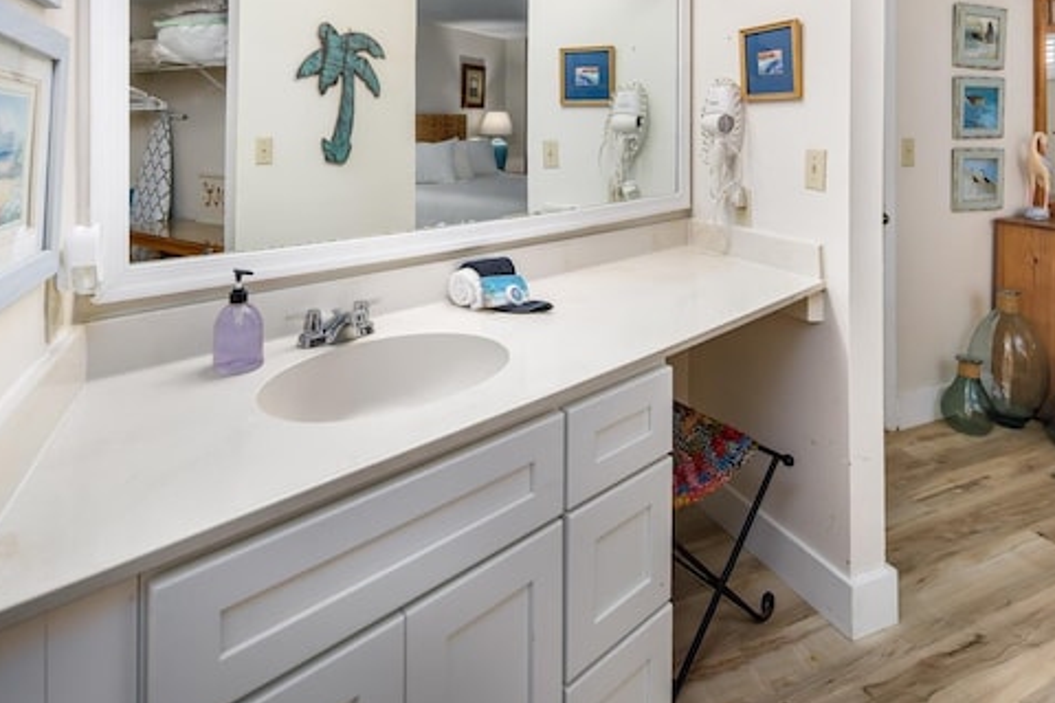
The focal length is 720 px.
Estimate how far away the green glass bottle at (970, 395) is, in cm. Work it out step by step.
Edges: (959, 355), (975, 436)
True span ≈ 33.2 cm
Apparent span = √((975 - 959)² + (436 - 355)²) = 83 px
Distance from the camera = focal length · true span / apparent span = 720 · 33.2 / 83 = 288.0 cm
